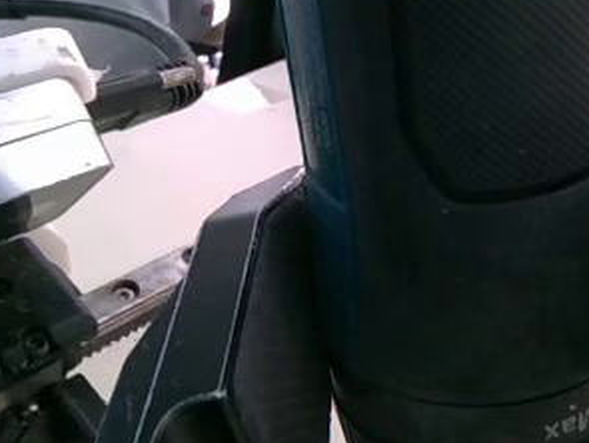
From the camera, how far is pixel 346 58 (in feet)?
0.225

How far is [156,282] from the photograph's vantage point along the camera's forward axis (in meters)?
0.200

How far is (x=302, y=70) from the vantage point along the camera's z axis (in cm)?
7.4

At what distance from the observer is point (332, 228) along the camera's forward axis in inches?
3.17

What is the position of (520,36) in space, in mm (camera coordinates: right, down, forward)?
(20, -16, 65)

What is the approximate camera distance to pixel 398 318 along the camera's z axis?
80 millimetres

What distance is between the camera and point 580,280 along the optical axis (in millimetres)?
77

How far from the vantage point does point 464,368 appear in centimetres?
8.0

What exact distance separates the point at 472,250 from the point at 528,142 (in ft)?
0.039

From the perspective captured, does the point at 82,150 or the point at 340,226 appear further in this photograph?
the point at 82,150

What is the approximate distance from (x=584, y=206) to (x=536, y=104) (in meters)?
0.013

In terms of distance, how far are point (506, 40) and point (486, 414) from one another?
0.040m

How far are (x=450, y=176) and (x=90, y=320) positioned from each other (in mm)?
119

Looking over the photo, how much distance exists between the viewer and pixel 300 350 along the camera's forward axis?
8.2cm

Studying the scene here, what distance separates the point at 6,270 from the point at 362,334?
0.109 m

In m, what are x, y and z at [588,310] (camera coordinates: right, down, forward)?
(0.030, 0.009, 0.079)

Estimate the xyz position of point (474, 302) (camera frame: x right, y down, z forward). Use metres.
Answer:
(0.018, 0.008, 0.077)

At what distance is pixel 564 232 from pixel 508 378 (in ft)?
0.055

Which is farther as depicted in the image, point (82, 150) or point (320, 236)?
point (82, 150)

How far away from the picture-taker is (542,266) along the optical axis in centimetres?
7.5
